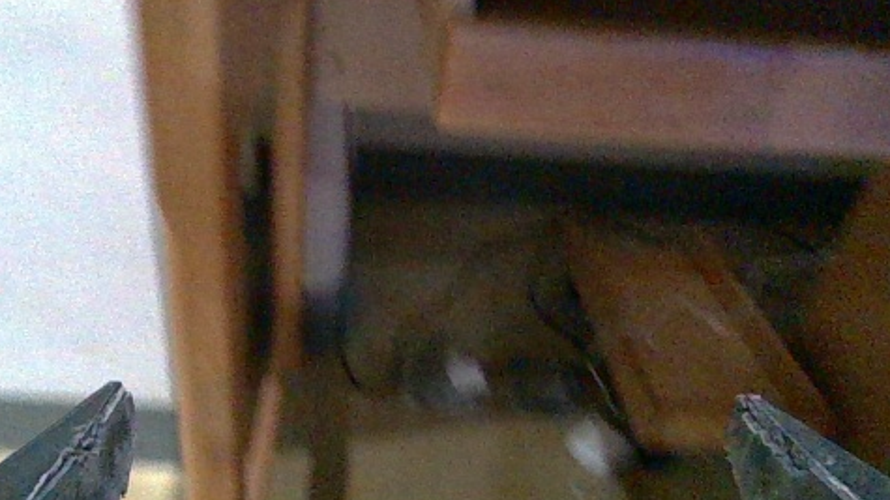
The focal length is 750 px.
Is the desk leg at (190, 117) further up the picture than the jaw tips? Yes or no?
yes
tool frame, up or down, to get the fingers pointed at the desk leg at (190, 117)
down
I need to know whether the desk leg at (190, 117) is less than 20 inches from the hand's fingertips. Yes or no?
yes
